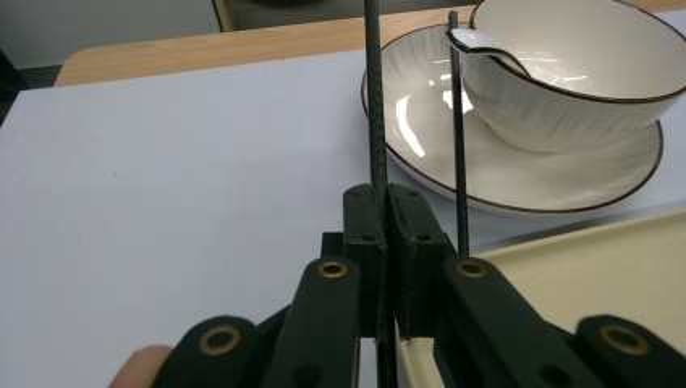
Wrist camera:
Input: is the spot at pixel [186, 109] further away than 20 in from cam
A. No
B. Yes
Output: A
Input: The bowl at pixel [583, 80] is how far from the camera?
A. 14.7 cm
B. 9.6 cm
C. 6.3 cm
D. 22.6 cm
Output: D
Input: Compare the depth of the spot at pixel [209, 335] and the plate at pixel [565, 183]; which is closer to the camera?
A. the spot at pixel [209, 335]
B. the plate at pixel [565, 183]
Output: A
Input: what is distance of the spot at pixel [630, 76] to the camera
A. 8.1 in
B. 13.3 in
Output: A
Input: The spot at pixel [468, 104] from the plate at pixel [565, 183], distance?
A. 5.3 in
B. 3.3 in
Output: B
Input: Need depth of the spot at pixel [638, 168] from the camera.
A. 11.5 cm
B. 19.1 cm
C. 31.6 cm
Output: B
